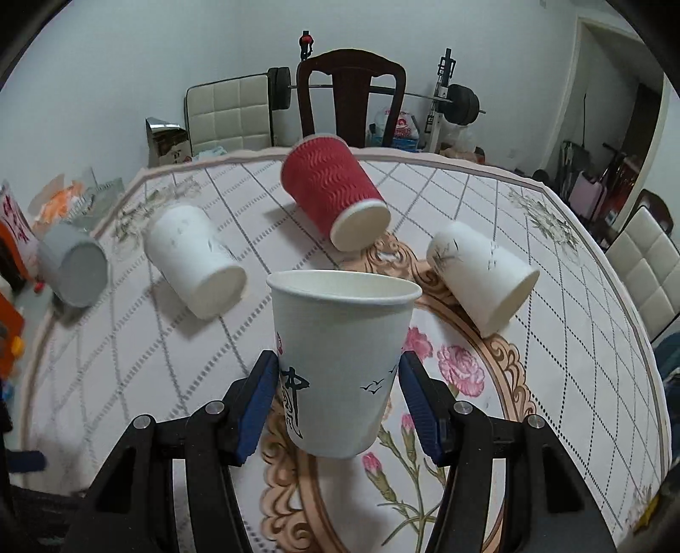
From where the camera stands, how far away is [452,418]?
67 millimetres

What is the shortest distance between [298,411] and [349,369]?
3.6 cm

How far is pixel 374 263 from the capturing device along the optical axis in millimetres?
248

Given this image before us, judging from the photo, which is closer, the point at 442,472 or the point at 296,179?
the point at 442,472

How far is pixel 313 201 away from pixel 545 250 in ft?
1.075

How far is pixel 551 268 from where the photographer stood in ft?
0.870

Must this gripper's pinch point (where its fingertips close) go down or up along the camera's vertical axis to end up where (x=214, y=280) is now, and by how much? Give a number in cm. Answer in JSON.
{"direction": "up", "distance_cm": 4.3}

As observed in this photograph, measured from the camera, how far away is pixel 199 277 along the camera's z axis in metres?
0.165

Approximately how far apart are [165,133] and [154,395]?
924 mm

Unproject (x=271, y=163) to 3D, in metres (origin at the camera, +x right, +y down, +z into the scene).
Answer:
(-0.107, -0.203, 0.381)

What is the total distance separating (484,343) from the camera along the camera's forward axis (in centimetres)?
19.8

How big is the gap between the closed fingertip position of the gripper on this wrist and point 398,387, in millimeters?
72

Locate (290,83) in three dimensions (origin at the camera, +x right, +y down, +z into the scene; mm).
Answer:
(-331, -1444, 1403)

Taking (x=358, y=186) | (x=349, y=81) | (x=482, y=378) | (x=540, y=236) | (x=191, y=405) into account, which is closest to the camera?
(x=191, y=405)

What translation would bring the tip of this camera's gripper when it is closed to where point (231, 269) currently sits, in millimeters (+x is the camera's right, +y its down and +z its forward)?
(-79, -50, 53)

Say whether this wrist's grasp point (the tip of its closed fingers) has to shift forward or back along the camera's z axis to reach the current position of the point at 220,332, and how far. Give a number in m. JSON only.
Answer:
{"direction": "forward", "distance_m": 0.066}

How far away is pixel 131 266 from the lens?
0.772 feet

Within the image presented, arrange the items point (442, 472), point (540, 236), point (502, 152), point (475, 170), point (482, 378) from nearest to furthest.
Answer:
point (442, 472) → point (482, 378) → point (540, 236) → point (475, 170) → point (502, 152)

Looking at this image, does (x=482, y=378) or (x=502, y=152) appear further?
(x=502, y=152)

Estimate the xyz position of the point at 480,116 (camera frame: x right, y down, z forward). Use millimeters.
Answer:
(1293, -1555, 1729)

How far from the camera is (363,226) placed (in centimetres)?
23.0

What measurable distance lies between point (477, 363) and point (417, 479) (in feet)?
0.339

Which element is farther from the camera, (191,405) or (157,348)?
(157,348)

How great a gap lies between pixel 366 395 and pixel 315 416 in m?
0.024

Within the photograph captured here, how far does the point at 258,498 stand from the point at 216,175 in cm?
42.0

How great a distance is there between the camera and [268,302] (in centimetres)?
21.6

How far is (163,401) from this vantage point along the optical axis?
15.3cm
